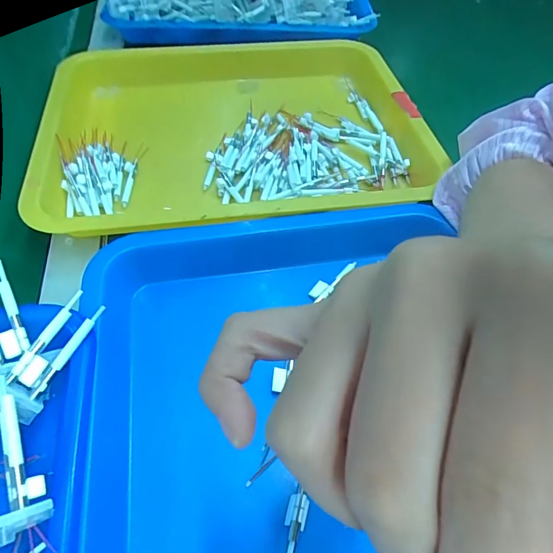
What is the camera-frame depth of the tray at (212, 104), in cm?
40.3
